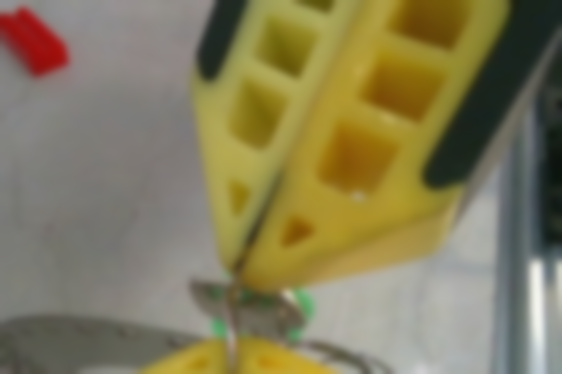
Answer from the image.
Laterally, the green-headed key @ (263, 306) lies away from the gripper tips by 0.7 cm to the right.
